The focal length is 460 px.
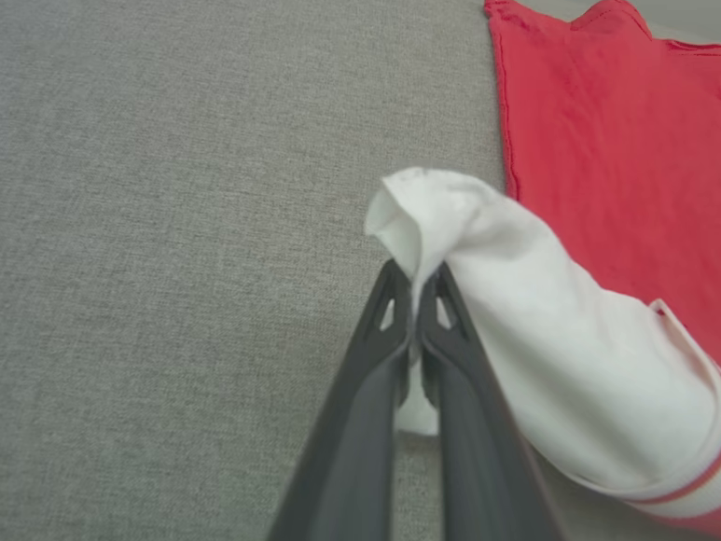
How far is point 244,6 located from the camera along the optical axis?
280 mm

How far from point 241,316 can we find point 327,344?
35 millimetres

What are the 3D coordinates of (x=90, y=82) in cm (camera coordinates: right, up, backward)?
(-13.5, 9.4, -22.9)

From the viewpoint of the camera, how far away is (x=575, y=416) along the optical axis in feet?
0.376

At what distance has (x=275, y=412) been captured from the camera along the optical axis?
0.547 feet

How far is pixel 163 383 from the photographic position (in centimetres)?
16.6

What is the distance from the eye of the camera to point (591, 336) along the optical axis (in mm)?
108

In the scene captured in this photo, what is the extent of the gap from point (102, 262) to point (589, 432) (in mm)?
178

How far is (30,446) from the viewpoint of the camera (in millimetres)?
154

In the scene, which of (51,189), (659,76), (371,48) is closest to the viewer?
(51,189)

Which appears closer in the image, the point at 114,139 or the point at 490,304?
the point at 490,304

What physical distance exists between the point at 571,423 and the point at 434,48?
0.246 meters

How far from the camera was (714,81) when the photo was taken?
304 millimetres

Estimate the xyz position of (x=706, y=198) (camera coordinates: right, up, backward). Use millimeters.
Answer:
(195, 40, -237)

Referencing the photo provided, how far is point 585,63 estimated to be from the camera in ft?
0.946

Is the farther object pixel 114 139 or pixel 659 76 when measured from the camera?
pixel 659 76

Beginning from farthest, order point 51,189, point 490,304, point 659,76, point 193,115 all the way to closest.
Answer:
1. point 659,76
2. point 193,115
3. point 51,189
4. point 490,304

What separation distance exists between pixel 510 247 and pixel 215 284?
121 mm

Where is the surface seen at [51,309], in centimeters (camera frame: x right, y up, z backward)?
(-11.2, -1.4, -17.3)

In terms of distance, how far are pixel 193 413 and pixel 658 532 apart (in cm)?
17.5

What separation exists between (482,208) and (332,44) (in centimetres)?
21.2

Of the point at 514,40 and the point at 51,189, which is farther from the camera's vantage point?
the point at 514,40

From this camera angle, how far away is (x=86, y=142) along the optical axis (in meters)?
0.209
